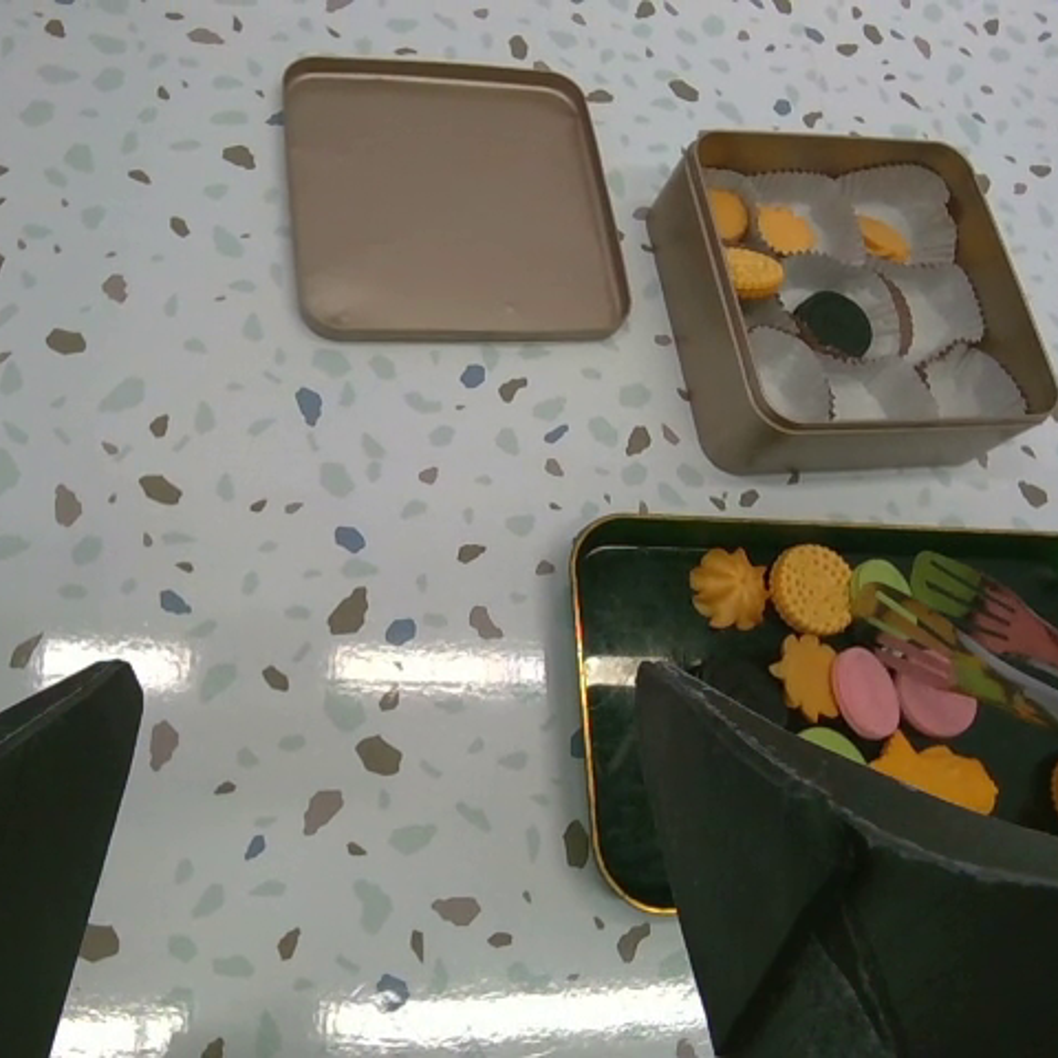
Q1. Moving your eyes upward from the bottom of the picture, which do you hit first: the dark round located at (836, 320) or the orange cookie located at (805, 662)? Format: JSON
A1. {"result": "the orange cookie"}

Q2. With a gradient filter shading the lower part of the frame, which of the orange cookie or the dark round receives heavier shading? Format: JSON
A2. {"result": "the orange cookie"}

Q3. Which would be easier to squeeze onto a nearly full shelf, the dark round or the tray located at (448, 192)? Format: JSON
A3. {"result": "the dark round"}

